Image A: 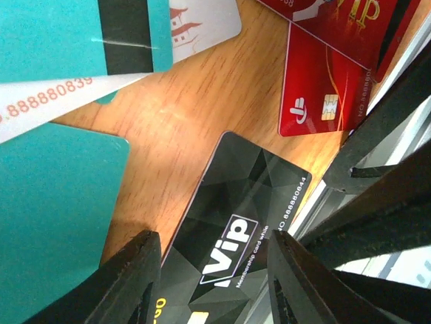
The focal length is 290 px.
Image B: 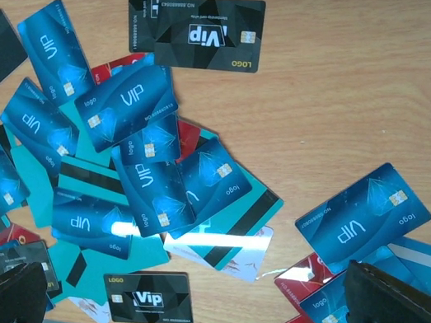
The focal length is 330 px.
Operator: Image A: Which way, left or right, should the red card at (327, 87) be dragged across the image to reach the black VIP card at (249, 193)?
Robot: Left.
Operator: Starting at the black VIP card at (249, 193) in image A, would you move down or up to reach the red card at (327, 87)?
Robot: Up.
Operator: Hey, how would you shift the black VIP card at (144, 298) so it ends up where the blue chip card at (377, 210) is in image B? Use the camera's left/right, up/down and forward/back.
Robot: Right: 18.9 centimetres, up: 9.4 centimetres, back: 6.4 centimetres.
